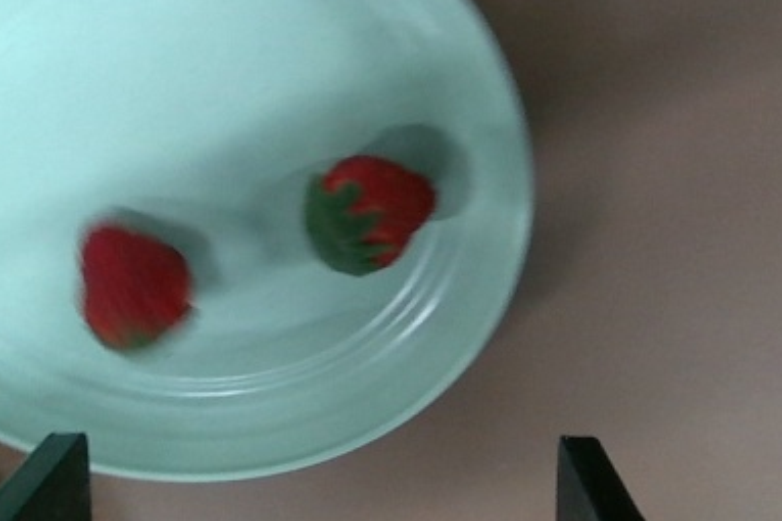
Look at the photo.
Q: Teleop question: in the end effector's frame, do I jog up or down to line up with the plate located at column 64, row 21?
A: Up.
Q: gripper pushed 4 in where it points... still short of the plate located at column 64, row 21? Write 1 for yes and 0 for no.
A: 0
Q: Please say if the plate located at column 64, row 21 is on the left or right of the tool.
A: Left.
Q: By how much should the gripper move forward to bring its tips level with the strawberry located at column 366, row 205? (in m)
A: 0.042 m.
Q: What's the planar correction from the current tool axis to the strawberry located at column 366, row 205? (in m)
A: 0.008 m right; 0.046 m up.
